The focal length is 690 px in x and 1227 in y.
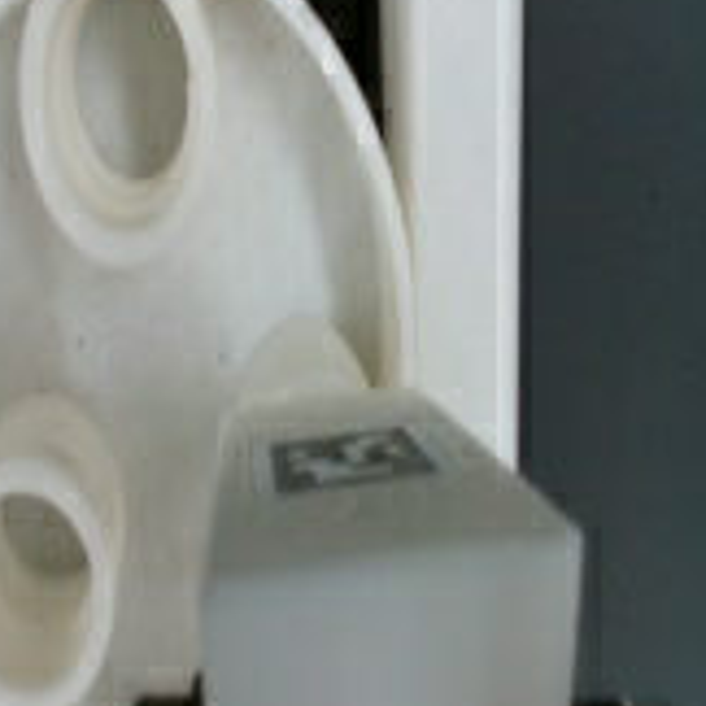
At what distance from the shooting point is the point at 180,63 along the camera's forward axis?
0.469 feet

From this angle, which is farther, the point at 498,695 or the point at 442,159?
the point at 442,159

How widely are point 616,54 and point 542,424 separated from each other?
0.052 metres

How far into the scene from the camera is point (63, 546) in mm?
155

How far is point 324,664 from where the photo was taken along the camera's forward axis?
7.1 cm

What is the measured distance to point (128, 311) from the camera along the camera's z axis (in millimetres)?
148

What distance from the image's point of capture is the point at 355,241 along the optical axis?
0.490 feet

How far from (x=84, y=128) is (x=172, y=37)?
0.021 meters

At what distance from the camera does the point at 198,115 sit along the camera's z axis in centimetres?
13.0

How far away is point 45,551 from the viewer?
15.4 cm

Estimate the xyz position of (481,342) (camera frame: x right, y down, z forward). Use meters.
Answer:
(0.025, -0.001, 0.137)

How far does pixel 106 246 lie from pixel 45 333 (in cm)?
2.7

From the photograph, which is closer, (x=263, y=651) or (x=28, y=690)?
(x=263, y=651)

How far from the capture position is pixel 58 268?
0.472 feet

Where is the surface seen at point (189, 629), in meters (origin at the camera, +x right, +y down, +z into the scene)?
(-0.038, 0.036, 0.158)

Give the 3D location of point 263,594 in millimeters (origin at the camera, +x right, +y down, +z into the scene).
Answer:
(-9, 14, 68)

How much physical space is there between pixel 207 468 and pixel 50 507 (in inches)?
1.39

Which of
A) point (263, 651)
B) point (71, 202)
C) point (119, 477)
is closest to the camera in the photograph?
point (263, 651)

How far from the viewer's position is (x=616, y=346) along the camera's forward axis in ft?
0.575

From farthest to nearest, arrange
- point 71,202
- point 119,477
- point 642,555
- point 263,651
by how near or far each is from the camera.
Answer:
1. point 642,555
2. point 119,477
3. point 71,202
4. point 263,651

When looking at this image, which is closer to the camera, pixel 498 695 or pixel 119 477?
pixel 498 695

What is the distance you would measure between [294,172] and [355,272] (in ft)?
0.059
